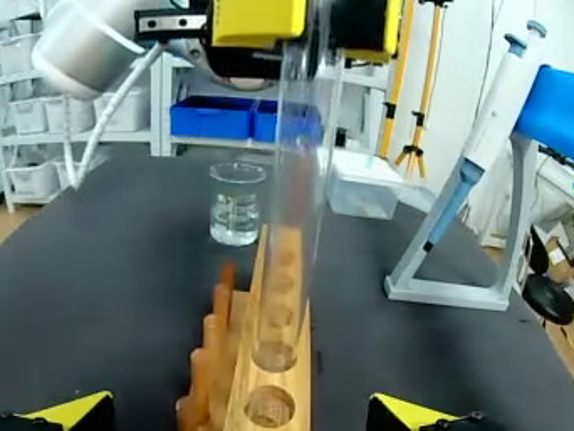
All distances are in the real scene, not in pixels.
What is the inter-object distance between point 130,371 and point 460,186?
302mm

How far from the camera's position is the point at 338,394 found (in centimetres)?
23.6

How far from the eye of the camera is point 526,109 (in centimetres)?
23.5

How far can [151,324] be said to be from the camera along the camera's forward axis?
27.5 centimetres

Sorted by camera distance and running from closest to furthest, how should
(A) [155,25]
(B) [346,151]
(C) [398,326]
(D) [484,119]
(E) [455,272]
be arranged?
(A) [155,25] < (D) [484,119] < (C) [398,326] < (E) [455,272] < (B) [346,151]

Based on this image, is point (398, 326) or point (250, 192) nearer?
point (398, 326)

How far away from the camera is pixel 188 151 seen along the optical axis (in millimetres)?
2131

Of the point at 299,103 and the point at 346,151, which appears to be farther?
the point at 346,151

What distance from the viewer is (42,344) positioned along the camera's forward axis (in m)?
0.23

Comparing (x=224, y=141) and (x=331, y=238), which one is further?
(x=224, y=141)

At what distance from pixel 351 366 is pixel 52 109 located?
83.64 inches

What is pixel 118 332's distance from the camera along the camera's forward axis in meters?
0.26

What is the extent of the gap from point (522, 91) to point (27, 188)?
2.48 m

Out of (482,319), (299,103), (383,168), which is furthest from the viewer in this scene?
(383,168)

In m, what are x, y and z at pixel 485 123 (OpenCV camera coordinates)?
(0.159, -0.079, 0.246)

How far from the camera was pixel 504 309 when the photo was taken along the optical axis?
35.9cm

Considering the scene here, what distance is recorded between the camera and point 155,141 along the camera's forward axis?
1.81m

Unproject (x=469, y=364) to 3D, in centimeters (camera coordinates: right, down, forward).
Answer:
(17.4, 12.8, 27.6)

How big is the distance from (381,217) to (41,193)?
2.18 metres

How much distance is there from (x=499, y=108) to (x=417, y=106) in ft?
7.18

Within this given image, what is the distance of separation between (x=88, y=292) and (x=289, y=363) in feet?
0.80

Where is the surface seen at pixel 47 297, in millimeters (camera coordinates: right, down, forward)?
(-231, 72, 280)

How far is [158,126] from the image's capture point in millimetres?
1776
